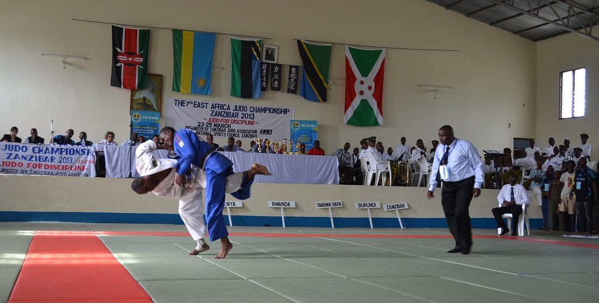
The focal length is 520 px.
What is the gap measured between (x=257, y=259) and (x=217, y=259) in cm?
40

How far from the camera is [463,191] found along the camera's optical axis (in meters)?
6.09

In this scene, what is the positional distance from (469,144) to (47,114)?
1193 cm

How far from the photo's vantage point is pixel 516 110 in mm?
18828

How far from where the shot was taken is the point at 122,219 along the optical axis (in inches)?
408

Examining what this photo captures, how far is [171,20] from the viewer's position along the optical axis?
15.3 m

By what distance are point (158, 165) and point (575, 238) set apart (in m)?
8.32

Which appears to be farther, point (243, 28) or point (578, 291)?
point (243, 28)

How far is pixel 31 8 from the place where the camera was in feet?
46.4

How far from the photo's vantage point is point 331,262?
5.09 m

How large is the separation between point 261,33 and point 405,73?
5.05m

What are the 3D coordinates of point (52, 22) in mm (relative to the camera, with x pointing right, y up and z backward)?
(-6803, 3542, -14281)

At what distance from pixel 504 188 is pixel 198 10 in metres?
10.0

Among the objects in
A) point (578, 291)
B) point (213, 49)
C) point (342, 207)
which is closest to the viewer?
point (578, 291)

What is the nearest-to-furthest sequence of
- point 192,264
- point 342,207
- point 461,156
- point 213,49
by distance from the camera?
point 192,264 < point 461,156 < point 342,207 < point 213,49

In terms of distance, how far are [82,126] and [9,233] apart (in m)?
7.83

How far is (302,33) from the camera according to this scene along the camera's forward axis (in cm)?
1644

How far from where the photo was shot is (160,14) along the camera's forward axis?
15.2 meters

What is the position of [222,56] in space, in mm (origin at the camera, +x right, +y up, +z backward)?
(-2337, 2868, -15711)

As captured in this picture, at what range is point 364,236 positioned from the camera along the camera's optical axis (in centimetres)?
892

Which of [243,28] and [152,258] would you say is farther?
[243,28]

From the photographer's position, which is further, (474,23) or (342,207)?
(474,23)

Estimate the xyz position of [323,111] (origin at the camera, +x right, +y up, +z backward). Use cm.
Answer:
(76, 129, -1661)
